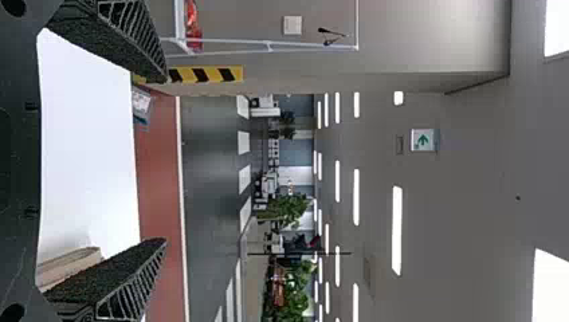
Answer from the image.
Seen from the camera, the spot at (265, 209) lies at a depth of 8932mm.
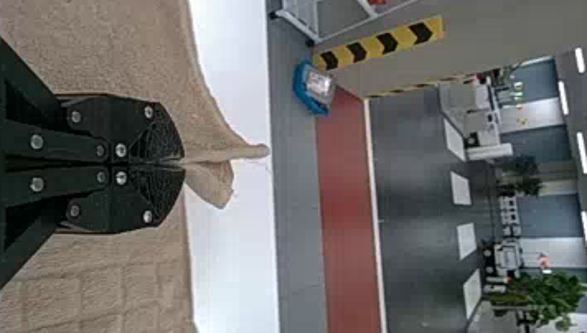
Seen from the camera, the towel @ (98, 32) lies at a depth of 270mm.
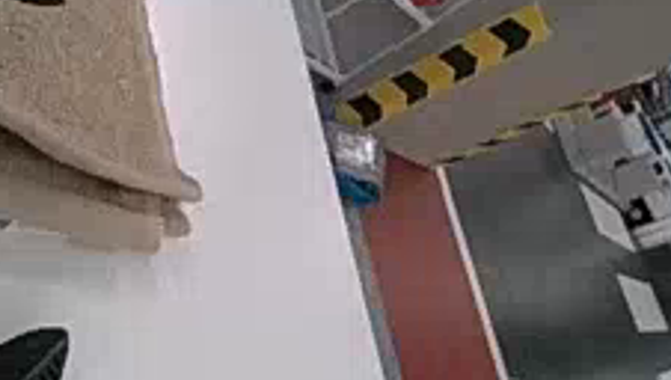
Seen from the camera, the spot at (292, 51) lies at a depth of 475mm.
